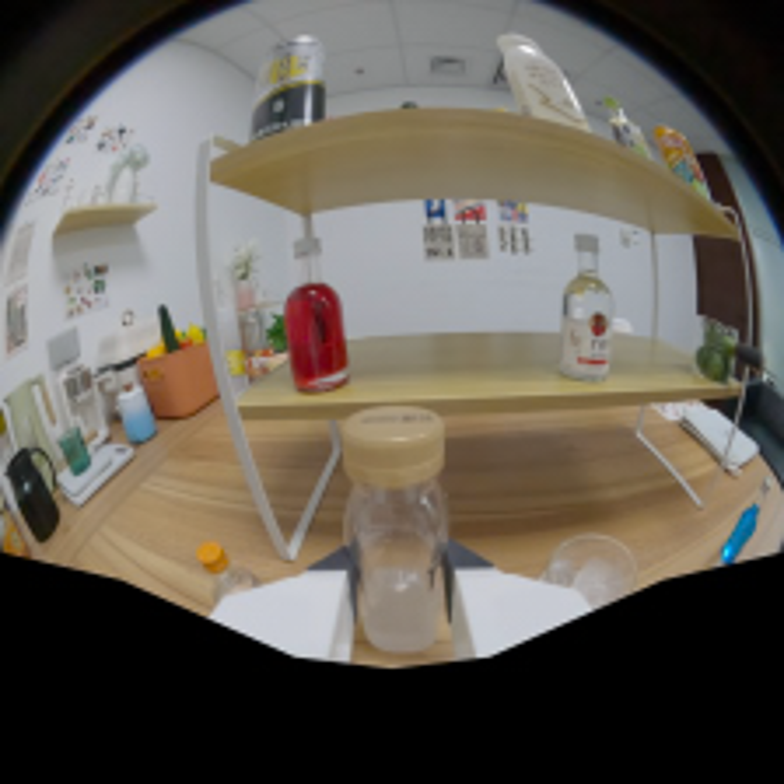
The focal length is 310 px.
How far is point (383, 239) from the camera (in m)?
1.783
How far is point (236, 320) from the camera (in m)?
0.611
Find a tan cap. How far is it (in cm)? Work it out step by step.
Location: (386, 446)
Edge pixels: (344, 448), (442, 448)
Apparent size = 442 - 344 = 98 px
Actual size ≈ 2.9 cm
Distance from the camera = focal length · actual size / apparent size = 310 · 2.9 / 98 = 9.2 cm
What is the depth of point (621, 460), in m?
0.324
